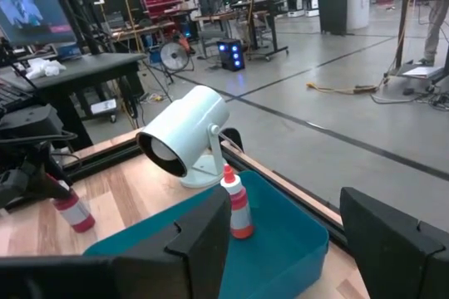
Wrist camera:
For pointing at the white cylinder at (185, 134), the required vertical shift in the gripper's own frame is down.
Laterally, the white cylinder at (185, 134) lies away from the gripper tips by 136 mm left.
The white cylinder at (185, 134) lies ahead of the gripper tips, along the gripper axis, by 334 mm.
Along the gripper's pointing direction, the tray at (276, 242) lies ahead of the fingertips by 219 mm.
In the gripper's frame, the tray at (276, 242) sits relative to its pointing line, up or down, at 203 mm down.
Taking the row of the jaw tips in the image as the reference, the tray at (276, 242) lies below it.
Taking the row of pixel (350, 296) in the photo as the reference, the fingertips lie above it.
